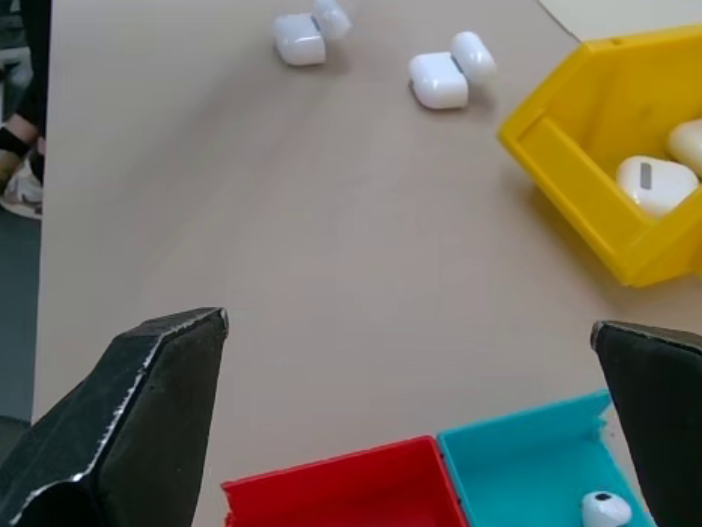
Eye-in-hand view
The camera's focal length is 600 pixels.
Q1. The blue tray @ 535,466 and the point at 73,298: which of them is farther from the lens? Tell me briefly.
A1. The point at 73,298 is the farther one.

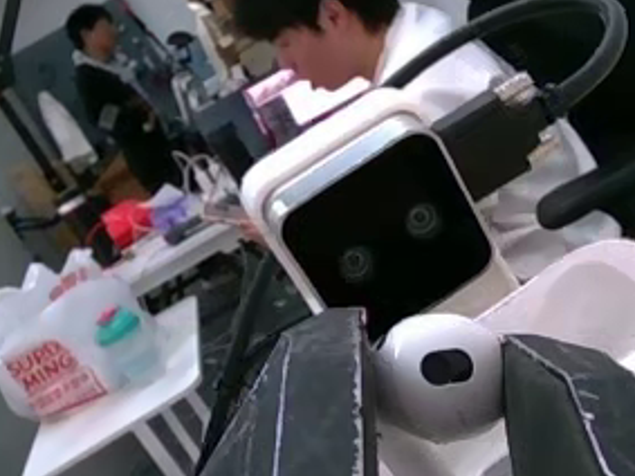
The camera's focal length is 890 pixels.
Q2. The point at 510,165 and the earbud @ 438,378: which of them is farther from the lens? Tell me briefly.
A2. The point at 510,165 is the farther one.

